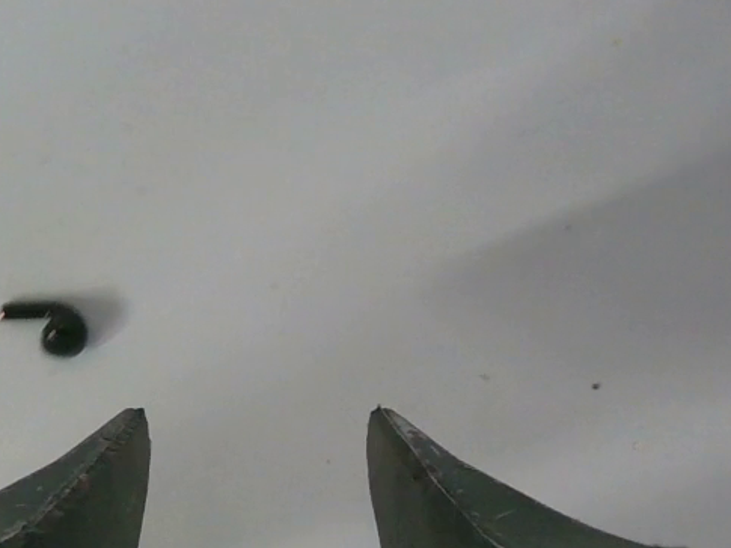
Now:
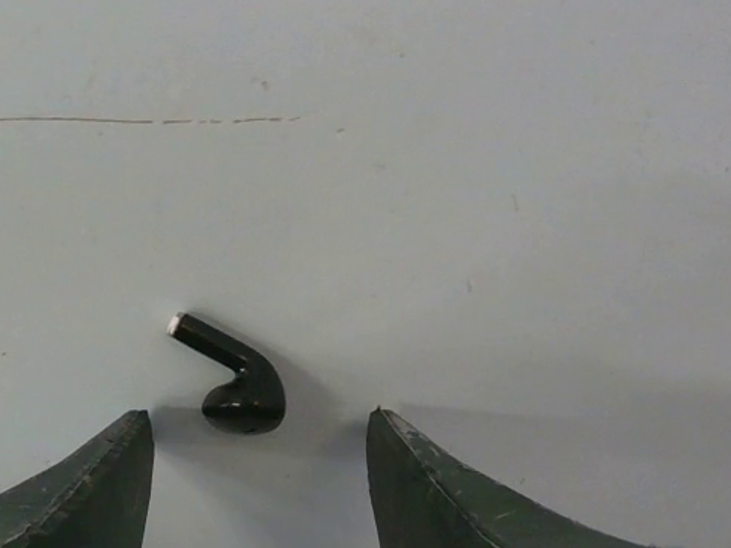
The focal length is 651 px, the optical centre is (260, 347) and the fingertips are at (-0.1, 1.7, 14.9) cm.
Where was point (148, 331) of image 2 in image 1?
out of view
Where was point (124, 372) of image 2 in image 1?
out of view
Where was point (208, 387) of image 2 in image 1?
[38, 337]
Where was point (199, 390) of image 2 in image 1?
[38, 344]
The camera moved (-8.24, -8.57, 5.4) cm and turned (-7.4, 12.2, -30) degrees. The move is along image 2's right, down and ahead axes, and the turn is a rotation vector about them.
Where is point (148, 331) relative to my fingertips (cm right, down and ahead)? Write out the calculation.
Match in image 1: out of view, so can't triangulate
Depth by eye ≈ 14.3 cm
Right of the camera = (x − centre x) × depth / focal length = (148 − 260) × 14.3 / 651 = -2.5 cm
Down from the camera = (y − centre y) × depth / focal length = (331 − 347) × 14.3 / 651 = -0.4 cm
Offset = (right, down, depth) − fingertips = (-2.5, -0.4, 14.3) − (-0.1, 1.7, 14.9) = (-2.4, -2.1, -0.6) cm
Between the fingers? no
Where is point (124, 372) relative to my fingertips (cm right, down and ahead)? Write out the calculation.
Match in image 1: out of view, so can't triangulate
Depth by eye ≈ 14.7 cm
Right of the camera = (x − centre x) × depth / focal length = (124 − 260) × 14.7 / 651 = -3.1 cm
Down from the camera = (y − centre y) × depth / focal length = (372 − 347) × 14.7 / 651 = 0.6 cm
Offset = (right, down, depth) − fingertips = (-3.1, 0.6, 14.7) − (-0.1, 1.7, 14.9) = (-3.0, -1.1, -0.2) cm
Between the fingers? maybe
